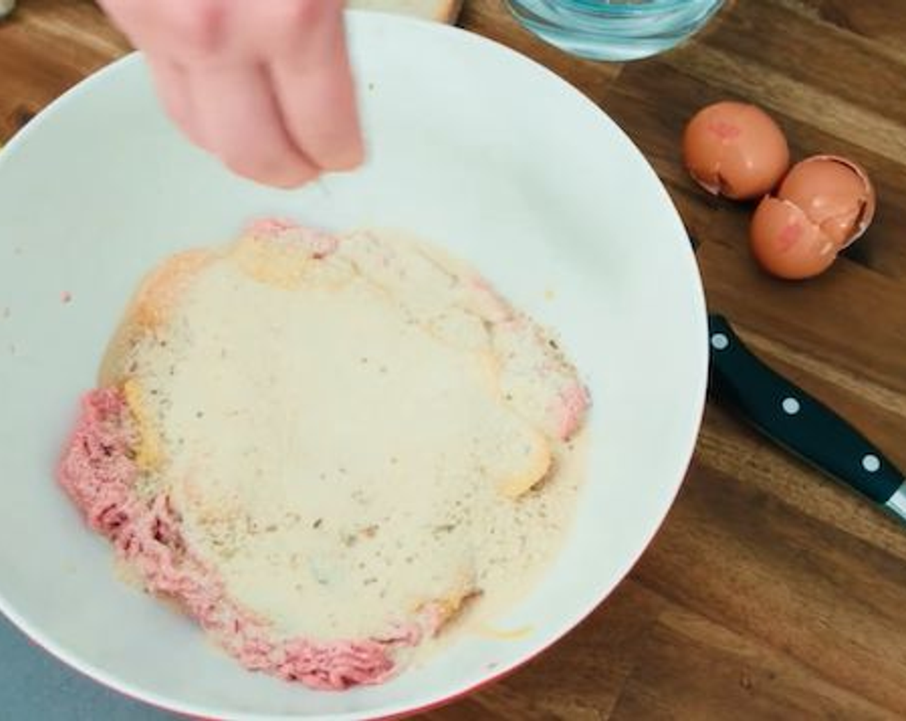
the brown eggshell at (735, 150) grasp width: 0.04 m
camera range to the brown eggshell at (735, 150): 0.86 m
